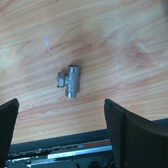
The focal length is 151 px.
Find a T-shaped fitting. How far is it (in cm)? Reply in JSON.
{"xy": [70, 80], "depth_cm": 23.7}
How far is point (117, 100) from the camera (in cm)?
25.3
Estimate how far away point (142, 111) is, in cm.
25.1
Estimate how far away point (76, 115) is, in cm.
27.5
